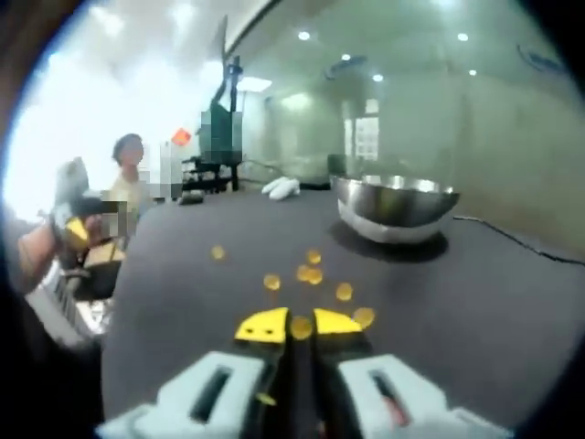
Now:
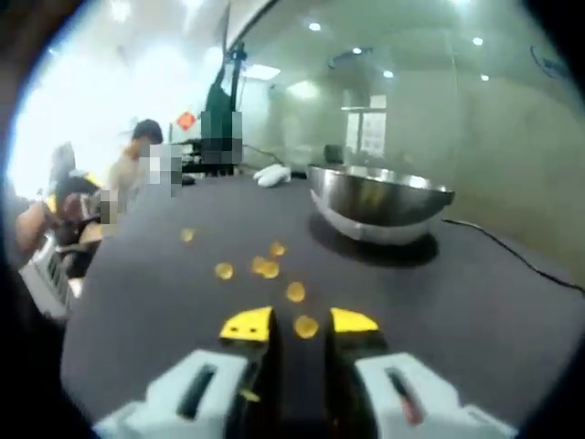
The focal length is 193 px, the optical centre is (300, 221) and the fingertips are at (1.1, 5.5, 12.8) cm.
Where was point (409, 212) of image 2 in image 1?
[423, 214]
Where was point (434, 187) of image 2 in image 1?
[442, 189]
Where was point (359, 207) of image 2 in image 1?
[382, 212]
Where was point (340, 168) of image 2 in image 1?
[358, 178]
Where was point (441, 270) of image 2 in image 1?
[452, 264]
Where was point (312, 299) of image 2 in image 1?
[355, 299]
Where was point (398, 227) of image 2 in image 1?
[416, 227]
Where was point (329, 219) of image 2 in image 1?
[353, 225]
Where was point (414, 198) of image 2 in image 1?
[426, 201]
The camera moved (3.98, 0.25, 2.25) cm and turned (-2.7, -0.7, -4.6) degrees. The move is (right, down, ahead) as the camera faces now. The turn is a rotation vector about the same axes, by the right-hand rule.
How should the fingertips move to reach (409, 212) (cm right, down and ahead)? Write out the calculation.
Match in image 1: (423, 214)
Lens distortion: too large to triangulate
Depth ≈ 15.7 cm
Right of the camera ≈ 10.1 cm
Down from the camera ≈ -0.8 cm
From the fingertips = (right, down, depth) − fingertips = (10.1, -0.8, 15.7) − (1.1, 5.5, 12.8) = (9.0, -6.3, 2.9) cm
Between the fingers? no
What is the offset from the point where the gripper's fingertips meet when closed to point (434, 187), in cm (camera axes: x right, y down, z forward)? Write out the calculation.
Match in image 1: (442, 189)
Lens distortion: too large to triangulate
Depth ≈ 23.7 cm
Right of the camera ≈ 20.4 cm
Down from the camera ≈ -5.3 cm
From the fingertips = (right, down, depth) − fingertips = (20.4, -5.3, 23.7) − (1.1, 5.5, 12.8) = (19.3, -10.8, 10.9) cm
Between the fingers? no
